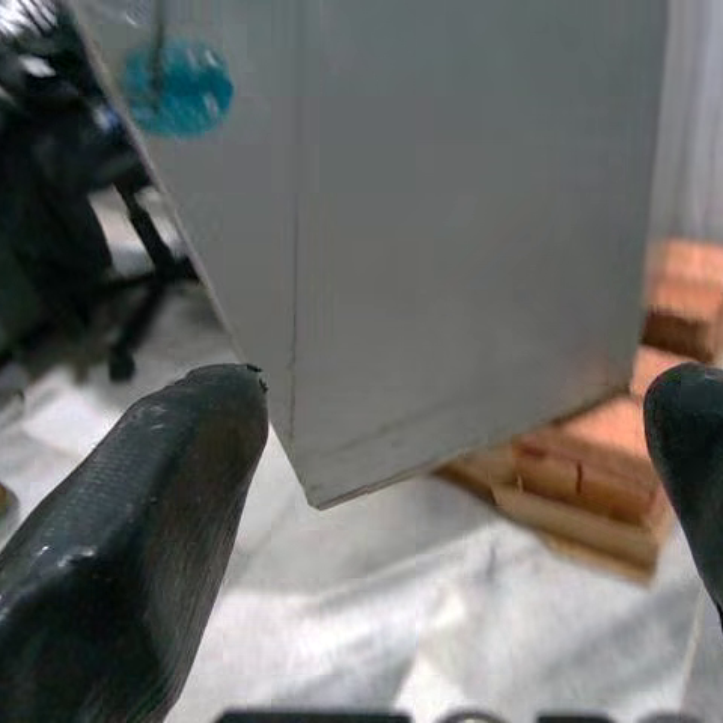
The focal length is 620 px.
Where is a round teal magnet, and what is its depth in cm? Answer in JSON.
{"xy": [176, 89], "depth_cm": 37.1}
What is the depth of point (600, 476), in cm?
83.2
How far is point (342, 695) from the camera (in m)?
0.794
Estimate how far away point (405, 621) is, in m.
0.853
